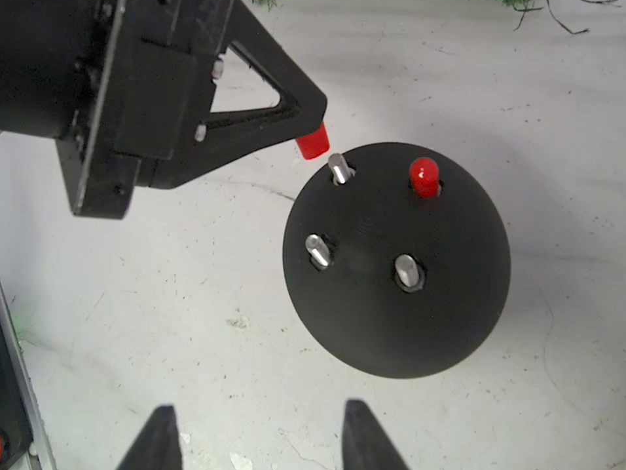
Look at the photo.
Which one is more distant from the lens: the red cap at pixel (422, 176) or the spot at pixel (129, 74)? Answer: The red cap at pixel (422, 176)
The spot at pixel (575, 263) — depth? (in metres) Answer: 0.293 metres
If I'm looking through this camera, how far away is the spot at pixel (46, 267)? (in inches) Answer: 16.1 inches
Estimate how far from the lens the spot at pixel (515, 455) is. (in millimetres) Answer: 271 millimetres
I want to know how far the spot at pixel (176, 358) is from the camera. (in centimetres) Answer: 34.0 centimetres
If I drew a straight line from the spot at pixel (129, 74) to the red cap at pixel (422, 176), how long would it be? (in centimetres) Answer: 13.8 centimetres
